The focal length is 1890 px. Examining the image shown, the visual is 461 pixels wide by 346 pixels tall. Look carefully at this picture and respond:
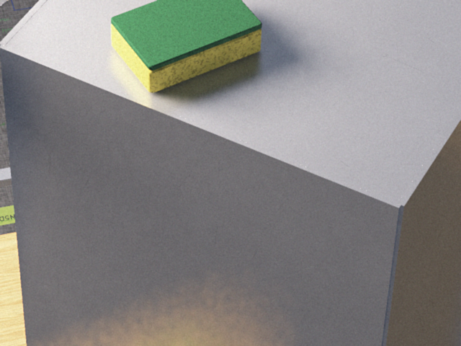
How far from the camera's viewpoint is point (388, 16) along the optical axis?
1.701m

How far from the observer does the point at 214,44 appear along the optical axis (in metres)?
1.624

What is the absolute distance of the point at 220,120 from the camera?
1.605 m

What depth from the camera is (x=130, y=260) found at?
1.775 meters

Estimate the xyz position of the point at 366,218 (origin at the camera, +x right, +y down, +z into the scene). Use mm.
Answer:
(113, 38, 1568)

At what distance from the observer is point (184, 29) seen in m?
1.634

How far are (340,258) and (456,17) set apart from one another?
0.830 ft

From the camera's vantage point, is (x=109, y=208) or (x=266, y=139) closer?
(x=266, y=139)

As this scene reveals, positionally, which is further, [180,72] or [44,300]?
[44,300]

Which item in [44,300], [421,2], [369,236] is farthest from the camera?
[44,300]

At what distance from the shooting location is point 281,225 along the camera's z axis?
163.0 cm

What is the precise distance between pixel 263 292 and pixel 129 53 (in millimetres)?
252

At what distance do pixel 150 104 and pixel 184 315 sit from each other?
260 millimetres

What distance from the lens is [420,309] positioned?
175.0cm

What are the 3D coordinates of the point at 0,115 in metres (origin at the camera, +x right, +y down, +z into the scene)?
(-0.477, -0.119, 3.920)

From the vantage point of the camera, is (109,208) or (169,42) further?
(109,208)

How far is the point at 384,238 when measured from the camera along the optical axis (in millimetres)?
1574

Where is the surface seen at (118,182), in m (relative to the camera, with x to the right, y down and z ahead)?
(-0.101, 0.009, 1.705)

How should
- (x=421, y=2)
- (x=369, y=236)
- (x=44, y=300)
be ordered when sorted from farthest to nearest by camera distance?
(x=44, y=300), (x=421, y=2), (x=369, y=236)

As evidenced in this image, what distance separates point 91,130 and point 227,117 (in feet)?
0.453

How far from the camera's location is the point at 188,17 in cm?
164.4

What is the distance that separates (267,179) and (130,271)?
24.2 cm

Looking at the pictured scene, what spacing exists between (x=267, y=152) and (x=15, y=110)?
263 millimetres
